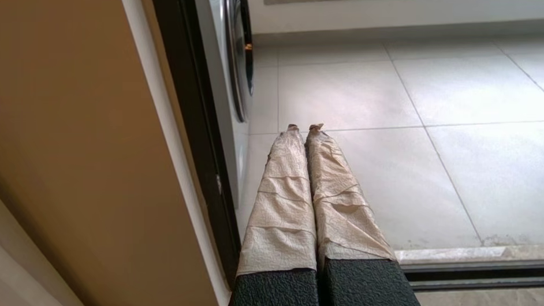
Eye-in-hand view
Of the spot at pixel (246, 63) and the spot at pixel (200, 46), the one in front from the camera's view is the spot at pixel (200, 46).
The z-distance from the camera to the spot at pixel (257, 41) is 7.6 ft.
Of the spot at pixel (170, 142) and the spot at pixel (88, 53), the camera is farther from the spot at pixel (170, 142).
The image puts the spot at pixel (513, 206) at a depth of 4.0 ft.
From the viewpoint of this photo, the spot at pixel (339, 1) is 7.0 ft away.
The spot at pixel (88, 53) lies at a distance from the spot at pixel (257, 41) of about 6.4 ft.
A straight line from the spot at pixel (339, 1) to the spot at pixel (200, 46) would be 5.9 ft long.
